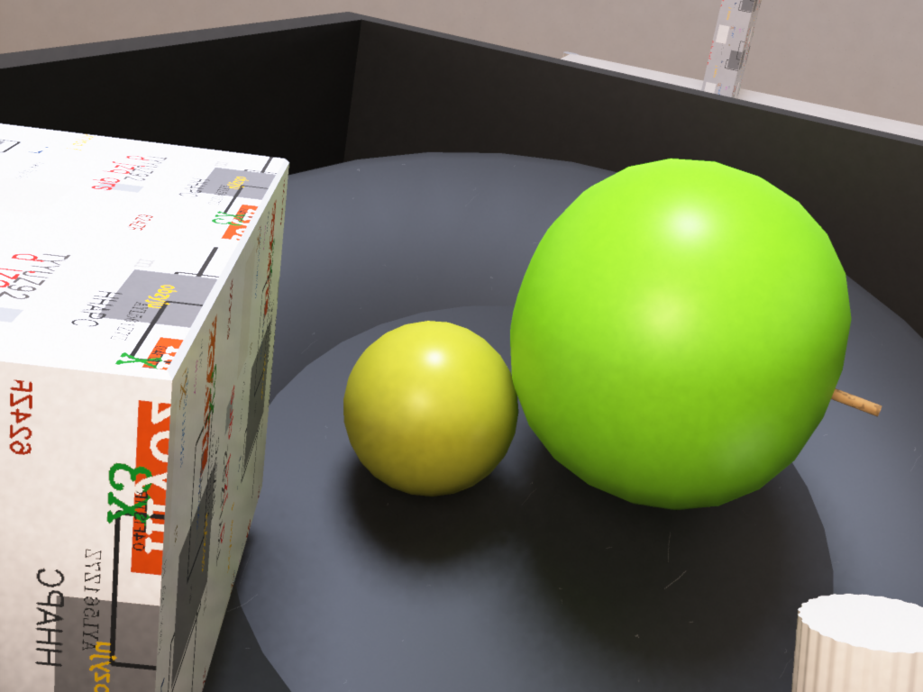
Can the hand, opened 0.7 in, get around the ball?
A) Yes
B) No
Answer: B
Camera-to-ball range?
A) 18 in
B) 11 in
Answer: B
